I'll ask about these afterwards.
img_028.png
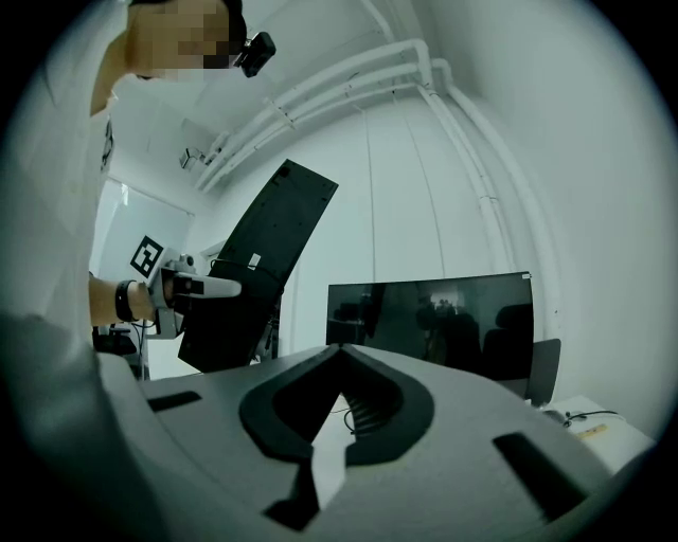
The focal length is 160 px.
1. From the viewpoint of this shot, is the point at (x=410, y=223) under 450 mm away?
No.
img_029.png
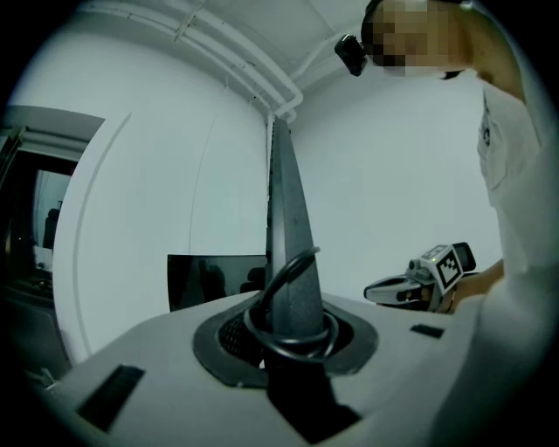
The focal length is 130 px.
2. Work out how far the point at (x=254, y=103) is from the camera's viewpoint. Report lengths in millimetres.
1155 mm, roughly.
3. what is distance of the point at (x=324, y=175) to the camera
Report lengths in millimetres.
It's about 1121 mm away.
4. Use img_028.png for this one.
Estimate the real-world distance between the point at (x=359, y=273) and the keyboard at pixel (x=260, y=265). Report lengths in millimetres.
They're about 576 mm apart.
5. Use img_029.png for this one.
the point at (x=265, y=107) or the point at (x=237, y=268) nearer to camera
The point at (x=237, y=268) is in front.
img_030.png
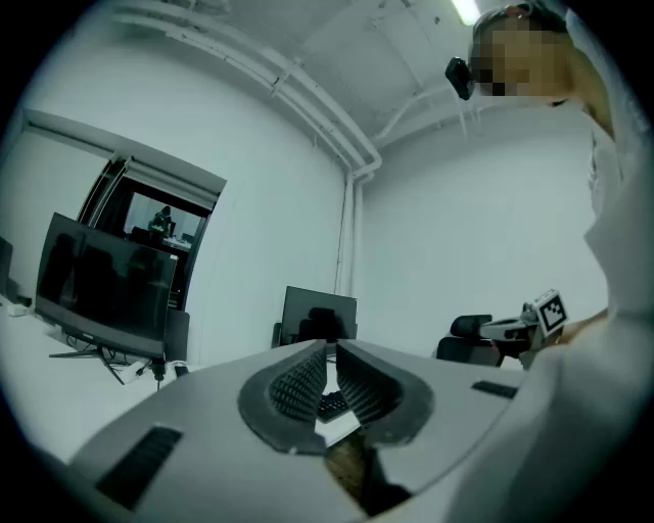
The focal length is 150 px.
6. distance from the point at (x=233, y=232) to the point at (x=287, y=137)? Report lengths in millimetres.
Around 1103 mm, point to point.
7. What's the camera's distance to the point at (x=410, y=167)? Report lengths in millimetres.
Close to 1620 mm.
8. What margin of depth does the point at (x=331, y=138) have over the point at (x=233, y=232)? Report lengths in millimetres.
Looks like 618 mm.
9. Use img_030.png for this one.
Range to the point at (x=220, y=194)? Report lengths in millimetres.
About 845 mm.
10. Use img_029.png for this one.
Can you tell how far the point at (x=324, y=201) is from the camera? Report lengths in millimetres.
About 1088 mm from the camera.
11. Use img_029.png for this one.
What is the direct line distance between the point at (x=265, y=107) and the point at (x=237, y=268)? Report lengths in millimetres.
It comes to 1672 mm.
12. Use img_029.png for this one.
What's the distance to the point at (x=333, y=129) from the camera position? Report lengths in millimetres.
1135 mm.
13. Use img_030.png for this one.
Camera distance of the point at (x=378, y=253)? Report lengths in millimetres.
Estimated at 1603 mm.
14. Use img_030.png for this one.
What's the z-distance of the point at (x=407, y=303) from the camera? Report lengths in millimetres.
Approximately 1272 mm.
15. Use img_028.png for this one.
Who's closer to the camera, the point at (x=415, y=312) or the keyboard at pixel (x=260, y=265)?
The keyboard at pixel (x=260, y=265), I think.
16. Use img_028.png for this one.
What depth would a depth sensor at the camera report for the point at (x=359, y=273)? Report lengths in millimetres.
Its depth is about 768 mm.
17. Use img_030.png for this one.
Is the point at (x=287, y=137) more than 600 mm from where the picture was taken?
Yes.
